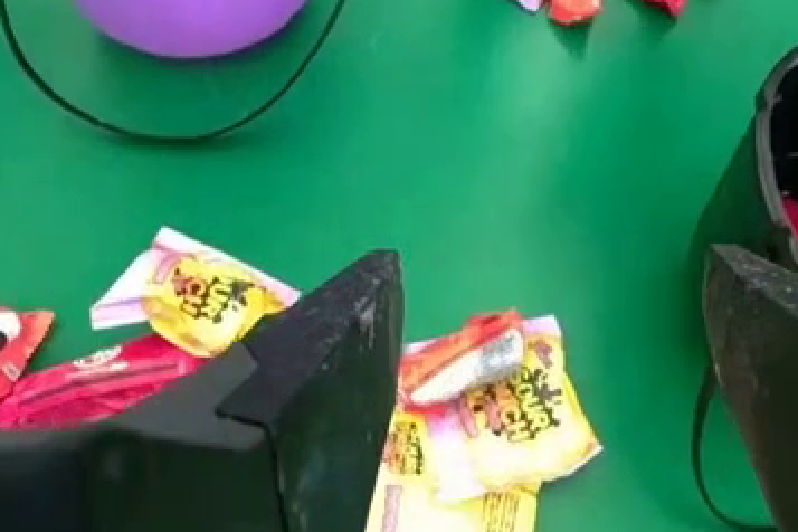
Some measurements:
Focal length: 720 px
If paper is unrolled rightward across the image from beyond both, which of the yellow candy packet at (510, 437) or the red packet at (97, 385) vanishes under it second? the yellow candy packet
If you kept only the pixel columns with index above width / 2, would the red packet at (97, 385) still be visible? no
